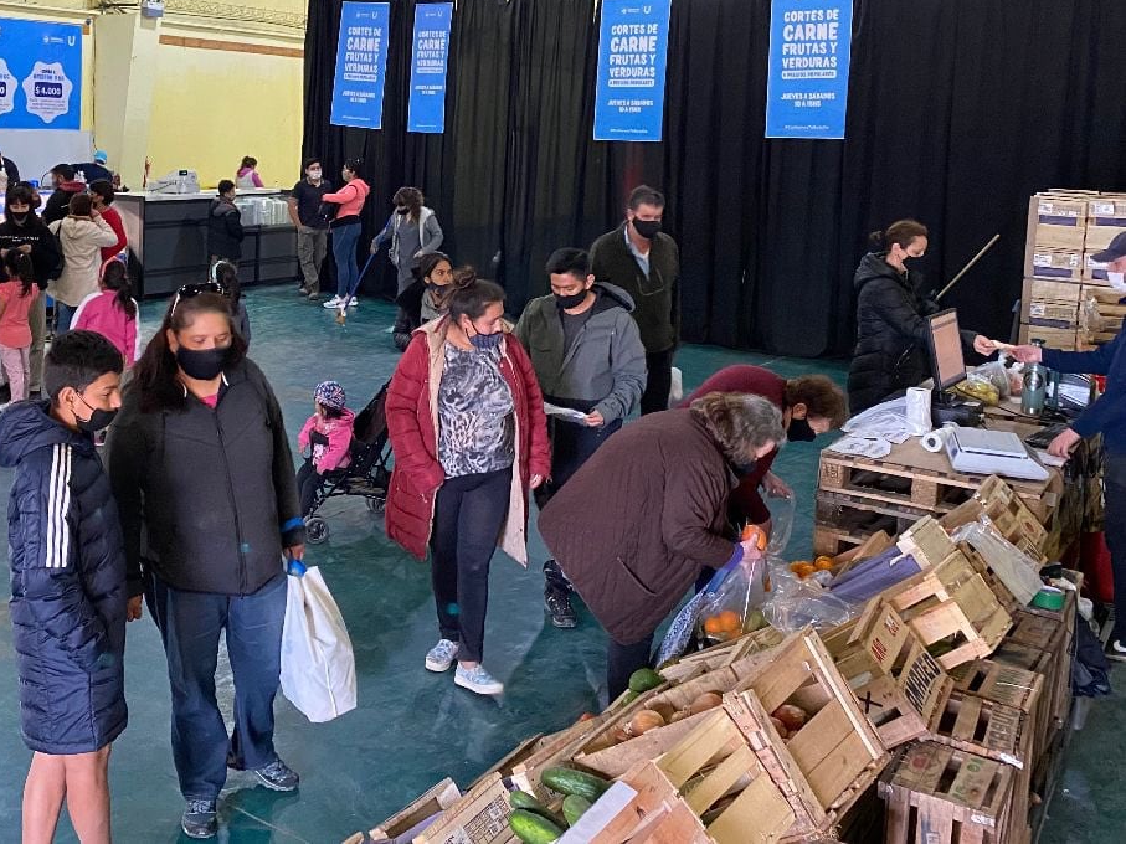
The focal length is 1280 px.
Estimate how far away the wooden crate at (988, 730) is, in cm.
315.6
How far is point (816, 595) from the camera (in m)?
3.658
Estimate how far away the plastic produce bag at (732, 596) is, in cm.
366.6
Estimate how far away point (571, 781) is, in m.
2.641
